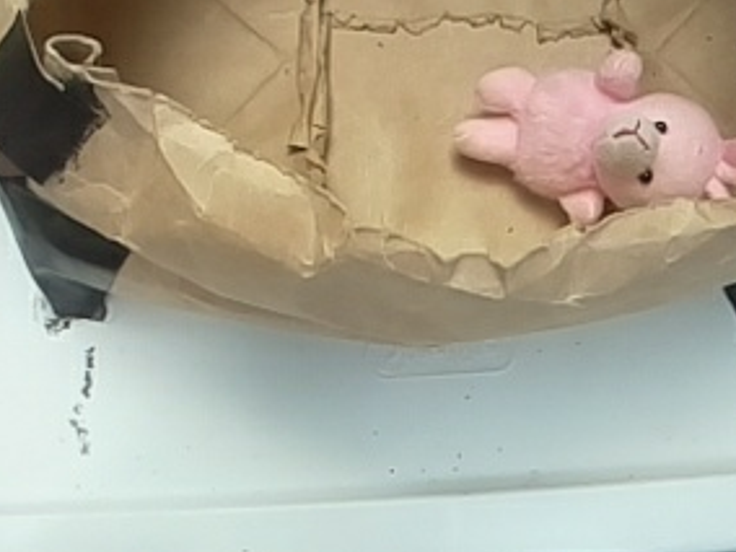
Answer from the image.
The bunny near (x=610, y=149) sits 10.1 inches from the camera.
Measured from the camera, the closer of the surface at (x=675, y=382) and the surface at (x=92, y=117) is the surface at (x=92, y=117).
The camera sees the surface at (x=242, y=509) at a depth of 11.1 inches.
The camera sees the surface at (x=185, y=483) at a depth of 11.1 inches.
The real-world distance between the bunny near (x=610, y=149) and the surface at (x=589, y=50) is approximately 2.6 inches.
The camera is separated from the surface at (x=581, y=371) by 11.3 inches.
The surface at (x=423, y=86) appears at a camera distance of 12.1 inches.
